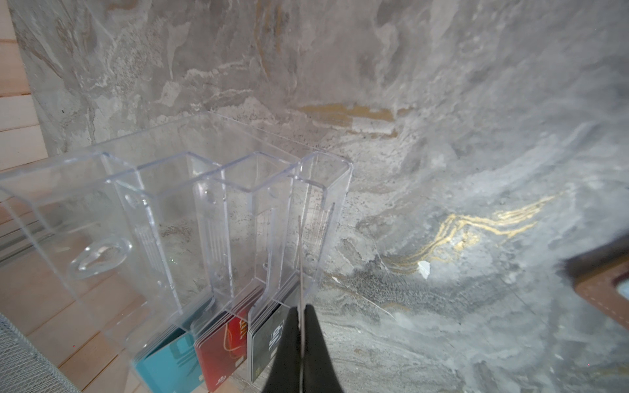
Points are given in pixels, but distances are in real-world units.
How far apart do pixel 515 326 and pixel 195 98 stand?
22.9 cm

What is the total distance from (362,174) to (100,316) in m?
0.572

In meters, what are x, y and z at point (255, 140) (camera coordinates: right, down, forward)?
(-0.028, -0.031, 0.142)

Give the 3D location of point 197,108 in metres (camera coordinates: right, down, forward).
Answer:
(-0.069, -0.054, 0.151)

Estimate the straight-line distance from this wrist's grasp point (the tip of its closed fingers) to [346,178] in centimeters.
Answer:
7.1

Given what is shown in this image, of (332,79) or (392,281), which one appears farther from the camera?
(392,281)

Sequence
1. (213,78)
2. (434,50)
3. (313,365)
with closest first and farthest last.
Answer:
(313,365) → (434,50) → (213,78)

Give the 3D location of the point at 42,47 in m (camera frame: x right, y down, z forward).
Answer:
(-0.231, -0.123, 0.198)

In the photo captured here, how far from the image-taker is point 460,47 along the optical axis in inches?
3.21

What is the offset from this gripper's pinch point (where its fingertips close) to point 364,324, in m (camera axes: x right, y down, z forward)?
(0.053, 0.048, 0.083)

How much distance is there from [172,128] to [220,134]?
0.158ft

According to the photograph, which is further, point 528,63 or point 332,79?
point 332,79

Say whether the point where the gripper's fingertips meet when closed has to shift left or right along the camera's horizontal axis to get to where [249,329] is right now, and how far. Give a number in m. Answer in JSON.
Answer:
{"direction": "left", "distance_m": 0.032}

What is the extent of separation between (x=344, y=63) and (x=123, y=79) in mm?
173

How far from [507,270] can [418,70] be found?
4.02 inches

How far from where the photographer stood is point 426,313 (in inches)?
5.69

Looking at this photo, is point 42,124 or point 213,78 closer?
point 213,78

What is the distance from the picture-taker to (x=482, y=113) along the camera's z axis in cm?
8.7

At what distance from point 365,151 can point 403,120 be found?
0.022 meters

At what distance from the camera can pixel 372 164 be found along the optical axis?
11.6 cm

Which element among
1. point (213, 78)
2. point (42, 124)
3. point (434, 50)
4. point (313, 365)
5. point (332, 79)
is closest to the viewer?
point (313, 365)

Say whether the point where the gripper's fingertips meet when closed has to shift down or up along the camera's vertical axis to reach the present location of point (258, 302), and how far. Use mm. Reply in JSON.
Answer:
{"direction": "down", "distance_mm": 22}

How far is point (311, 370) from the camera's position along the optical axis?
6.1 cm

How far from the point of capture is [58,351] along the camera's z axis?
380 mm

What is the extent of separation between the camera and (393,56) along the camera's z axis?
91 millimetres

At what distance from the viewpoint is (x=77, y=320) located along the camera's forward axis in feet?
1.344

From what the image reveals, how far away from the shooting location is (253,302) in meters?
0.154
